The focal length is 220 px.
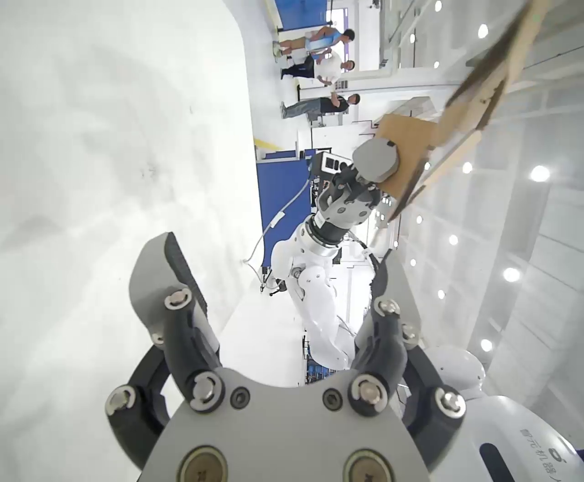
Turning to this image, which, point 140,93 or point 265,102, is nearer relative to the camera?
point 140,93

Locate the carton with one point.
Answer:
(457, 123)

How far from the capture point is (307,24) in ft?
12.30

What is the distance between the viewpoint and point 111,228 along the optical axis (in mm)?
185

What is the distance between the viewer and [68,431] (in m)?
0.14

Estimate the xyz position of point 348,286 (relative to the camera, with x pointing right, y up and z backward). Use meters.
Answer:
(2.109, -1.321, -7.168)

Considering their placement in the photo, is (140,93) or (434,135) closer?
(434,135)

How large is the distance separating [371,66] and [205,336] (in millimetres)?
7267

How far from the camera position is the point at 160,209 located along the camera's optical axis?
9.64 inches

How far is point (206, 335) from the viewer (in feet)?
0.26

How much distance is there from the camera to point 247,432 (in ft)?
0.17

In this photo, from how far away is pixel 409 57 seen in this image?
5.14 m

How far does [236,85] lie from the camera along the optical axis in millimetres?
457

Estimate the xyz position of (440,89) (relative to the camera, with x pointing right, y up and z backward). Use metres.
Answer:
(3.476, 3.502, -4.568)

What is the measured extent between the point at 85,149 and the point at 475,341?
714.8cm

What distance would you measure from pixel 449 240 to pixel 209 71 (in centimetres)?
664.6

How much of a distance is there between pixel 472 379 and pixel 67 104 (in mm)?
711

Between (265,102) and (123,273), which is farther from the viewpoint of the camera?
(265,102)
